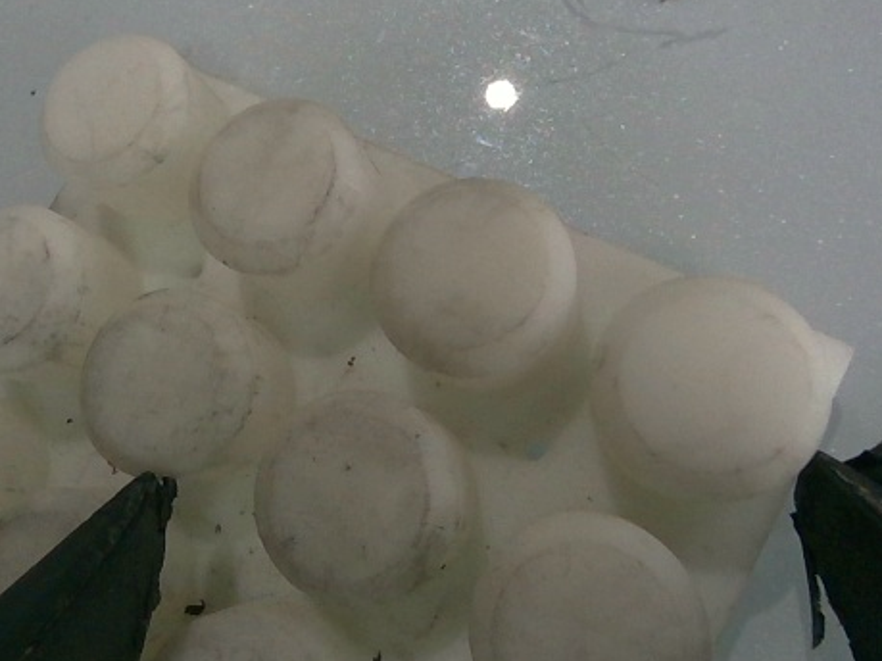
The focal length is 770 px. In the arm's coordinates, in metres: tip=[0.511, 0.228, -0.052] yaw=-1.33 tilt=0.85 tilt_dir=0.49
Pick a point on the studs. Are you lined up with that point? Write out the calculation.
Studs: at (475, 279)
Spot straight below the gripper: (445, 480)
Gap right in the image ≈ 0.006 m
Gap up in the image ≈ 0.024 m
Image right, in the arm's axes = (cos(yaw), sin(yaw)) = (cos(-1.33), sin(-1.33)) = (0.238, -0.971)
Image up, in the arm's axes = (-sin(yaw), cos(yaw)) = (0.971, 0.238)
Move = gap right * image right + gap up * image up = 0.006 * (0.238, -0.971) + 0.024 * (0.971, 0.238) = (0.025, 0.000) m
Target = tip + move = (0.511, 0.228) + (0.025, 0.000) = (0.536, 0.228) m
Distance to move = sqrt(0.025^2 + 0.000^2) = 0.025 m
Lined up (within 0.02 m)? 0.025 >= 0.02, so no
